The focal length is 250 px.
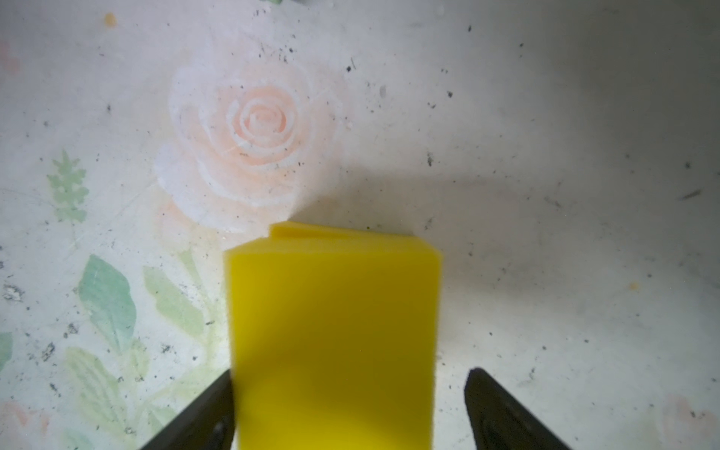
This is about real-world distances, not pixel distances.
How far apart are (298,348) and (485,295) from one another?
10.6 centimetres

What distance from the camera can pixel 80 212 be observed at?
0.135m

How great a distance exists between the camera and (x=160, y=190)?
0.439 ft

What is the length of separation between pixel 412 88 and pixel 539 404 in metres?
0.179

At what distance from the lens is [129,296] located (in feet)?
0.454

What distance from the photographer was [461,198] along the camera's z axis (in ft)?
0.442

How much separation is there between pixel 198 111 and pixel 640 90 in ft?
0.719

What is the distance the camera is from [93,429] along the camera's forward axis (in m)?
0.146

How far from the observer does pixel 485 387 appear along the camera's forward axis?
79mm

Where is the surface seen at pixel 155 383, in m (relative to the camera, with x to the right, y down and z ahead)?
(-0.122, 0.088, 0.143)

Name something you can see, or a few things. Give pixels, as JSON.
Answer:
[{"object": "top sponge", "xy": [335, 332]}]

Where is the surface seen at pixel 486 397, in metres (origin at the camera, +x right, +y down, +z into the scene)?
(0.039, 0.050, 0.077)

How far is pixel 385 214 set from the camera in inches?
5.32

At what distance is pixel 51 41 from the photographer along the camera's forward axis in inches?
5.04
